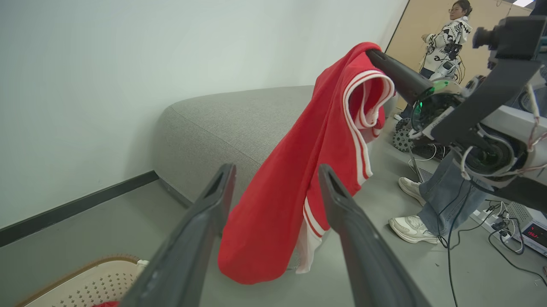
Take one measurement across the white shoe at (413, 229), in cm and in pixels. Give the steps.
Physical size ≈ 11.3 cm
Edges: (413, 243), (414, 215)
Size in pixels = √((414 − 413)² + (243 − 215)²) = 28 px
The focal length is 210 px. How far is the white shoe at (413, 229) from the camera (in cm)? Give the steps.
Distance from the camera = focal length × physical size / size in pixels = 210 × 11.3 / 28 = 84.8 cm
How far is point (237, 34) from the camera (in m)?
0.717
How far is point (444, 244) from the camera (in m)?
0.884
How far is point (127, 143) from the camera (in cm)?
59.7
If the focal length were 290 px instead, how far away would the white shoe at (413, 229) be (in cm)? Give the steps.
Distance from the camera = focal length × physical size / size in pixels = 290 × 11.3 / 28 = 117.0 cm
